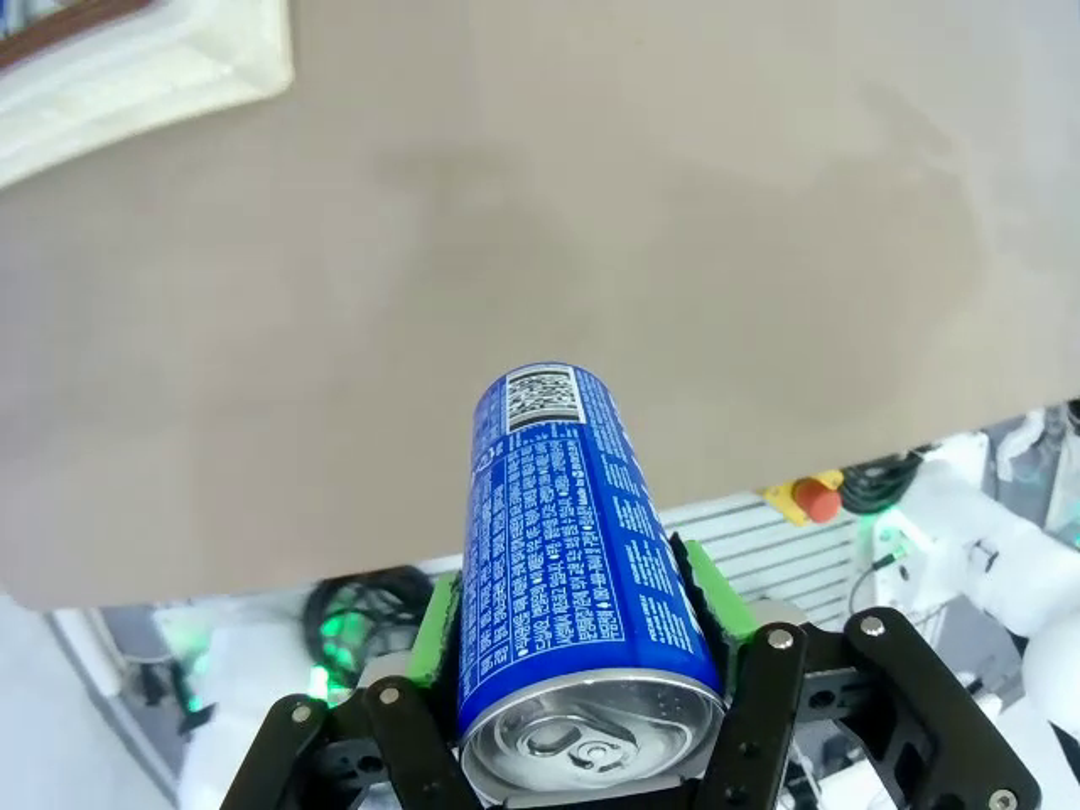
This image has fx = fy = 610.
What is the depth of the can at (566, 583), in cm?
14.0
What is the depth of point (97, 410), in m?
0.365
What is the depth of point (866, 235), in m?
0.428
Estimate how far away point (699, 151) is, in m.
0.384
